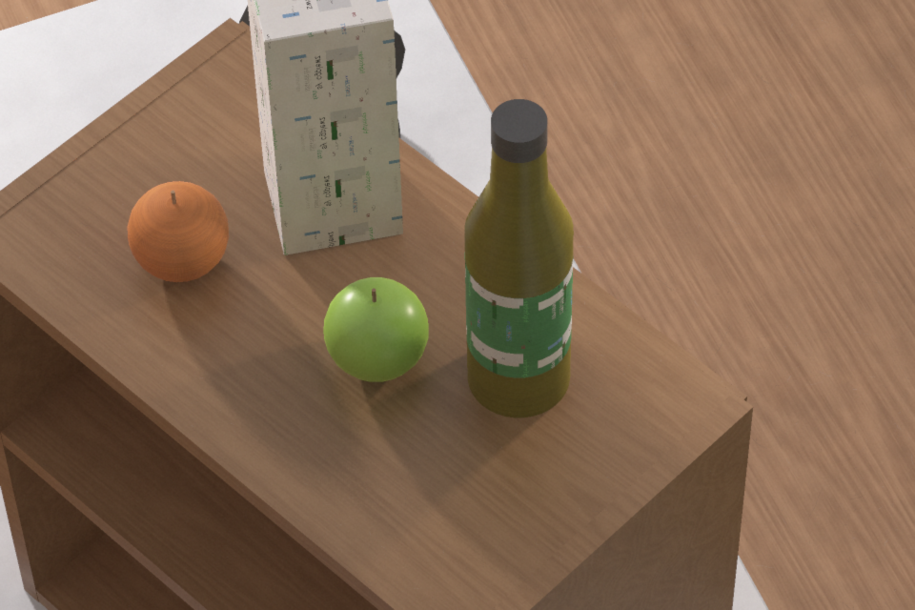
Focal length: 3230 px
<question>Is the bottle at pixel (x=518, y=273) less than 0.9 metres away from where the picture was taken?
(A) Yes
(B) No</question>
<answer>(B) No</answer>
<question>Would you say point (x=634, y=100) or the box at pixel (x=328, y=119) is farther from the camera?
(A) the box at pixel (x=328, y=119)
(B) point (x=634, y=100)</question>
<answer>(B) point (x=634, y=100)</answer>
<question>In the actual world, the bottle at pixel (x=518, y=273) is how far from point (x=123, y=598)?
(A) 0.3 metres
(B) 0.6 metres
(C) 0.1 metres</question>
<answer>(B) 0.6 metres</answer>
